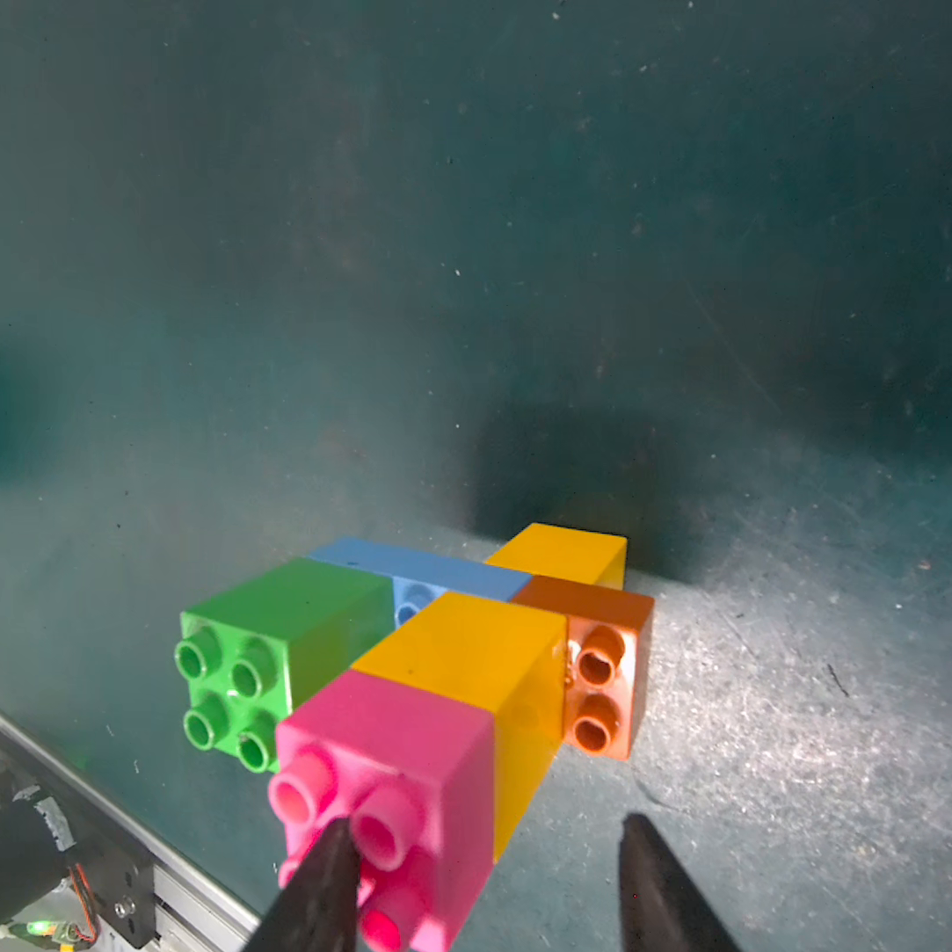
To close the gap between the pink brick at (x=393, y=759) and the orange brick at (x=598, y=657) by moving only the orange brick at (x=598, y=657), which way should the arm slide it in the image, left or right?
left
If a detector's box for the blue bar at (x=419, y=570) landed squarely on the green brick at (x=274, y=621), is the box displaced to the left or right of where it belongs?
left
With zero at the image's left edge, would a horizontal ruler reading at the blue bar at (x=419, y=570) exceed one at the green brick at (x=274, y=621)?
yes
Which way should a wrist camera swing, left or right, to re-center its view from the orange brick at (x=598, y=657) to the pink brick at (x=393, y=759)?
left
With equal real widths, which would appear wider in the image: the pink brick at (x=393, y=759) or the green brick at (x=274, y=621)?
the pink brick
